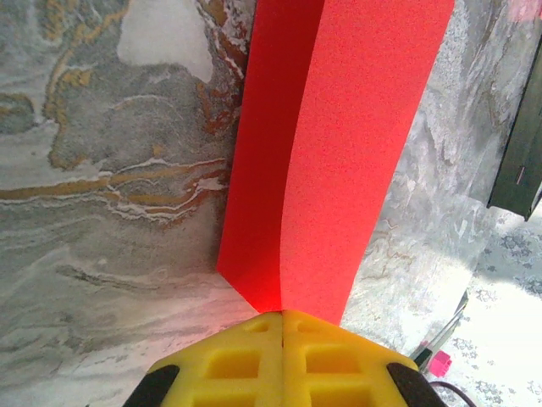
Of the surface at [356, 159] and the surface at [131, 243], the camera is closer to the surface at [131, 243].
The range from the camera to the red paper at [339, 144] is 90 mm.
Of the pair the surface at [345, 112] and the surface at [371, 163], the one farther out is the surface at [371, 163].
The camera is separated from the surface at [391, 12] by 89 mm.
